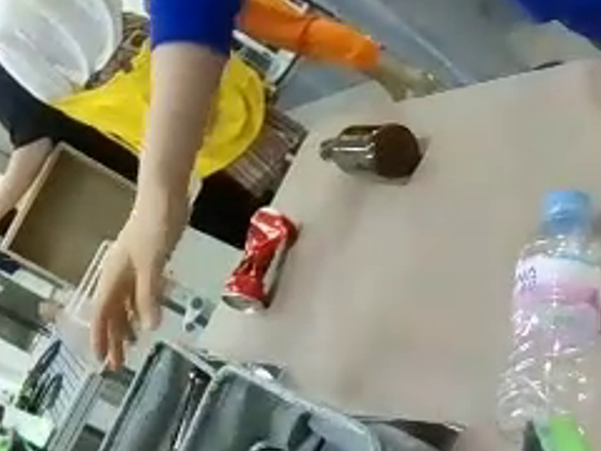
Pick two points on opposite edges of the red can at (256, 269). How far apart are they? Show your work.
Physical span: about 12.1 cm
Edges: (241, 309), (279, 214)
Apparent span = sqrt((279 - 241)^2 + (309 - 214)^2) = 102 px
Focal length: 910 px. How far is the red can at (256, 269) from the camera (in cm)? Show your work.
Depth = focal length * physical span / apparent span = 910 * 12.1 / 102 = 108.0 cm
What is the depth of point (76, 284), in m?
2.580
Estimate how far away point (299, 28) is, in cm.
305.2
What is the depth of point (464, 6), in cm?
233.8
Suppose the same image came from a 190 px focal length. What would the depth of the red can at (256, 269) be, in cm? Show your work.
Depth = focal length * physical span / apparent span = 190 * 12.1 / 102 = 22.5 cm
